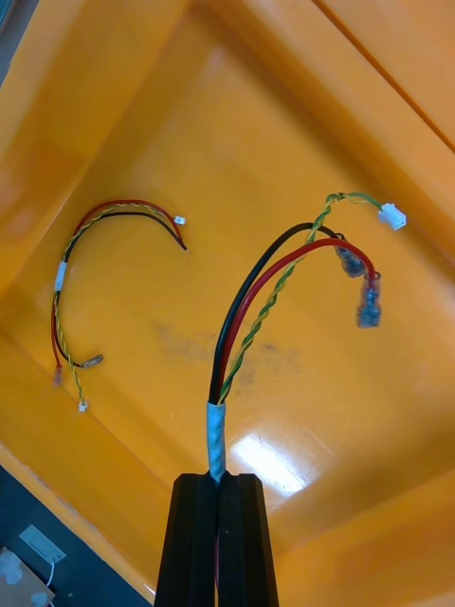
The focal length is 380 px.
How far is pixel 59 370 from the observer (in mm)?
288

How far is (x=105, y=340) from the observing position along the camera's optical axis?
0.888 ft

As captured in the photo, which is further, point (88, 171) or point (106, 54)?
point (88, 171)

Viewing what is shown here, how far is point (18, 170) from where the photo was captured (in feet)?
0.61

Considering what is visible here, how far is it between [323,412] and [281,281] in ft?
0.33

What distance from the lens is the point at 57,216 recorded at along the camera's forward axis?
0.25m

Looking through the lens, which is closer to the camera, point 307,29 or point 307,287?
point 307,29

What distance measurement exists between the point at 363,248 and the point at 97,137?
6.55 inches

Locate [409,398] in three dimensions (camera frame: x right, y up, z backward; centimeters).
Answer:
(11.7, -5.9, -22.8)

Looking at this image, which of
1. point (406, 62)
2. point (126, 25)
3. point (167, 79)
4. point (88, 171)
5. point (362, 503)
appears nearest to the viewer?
point (406, 62)

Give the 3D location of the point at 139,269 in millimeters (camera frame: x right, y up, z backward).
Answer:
(-52, 22, -244)

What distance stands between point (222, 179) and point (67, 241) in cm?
11.5

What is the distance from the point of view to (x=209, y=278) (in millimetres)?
234

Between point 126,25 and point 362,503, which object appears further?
point 362,503

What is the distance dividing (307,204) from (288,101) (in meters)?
0.05

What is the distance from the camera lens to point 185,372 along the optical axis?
263mm

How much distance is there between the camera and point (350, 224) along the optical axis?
0.665 ft

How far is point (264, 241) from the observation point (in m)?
0.22

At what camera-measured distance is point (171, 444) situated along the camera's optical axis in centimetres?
28.9

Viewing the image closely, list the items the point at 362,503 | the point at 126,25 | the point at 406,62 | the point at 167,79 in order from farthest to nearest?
the point at 362,503
the point at 167,79
the point at 126,25
the point at 406,62

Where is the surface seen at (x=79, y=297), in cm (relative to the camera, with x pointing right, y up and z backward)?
(-9.9, 0.4, -26.4)

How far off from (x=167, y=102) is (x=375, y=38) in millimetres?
119
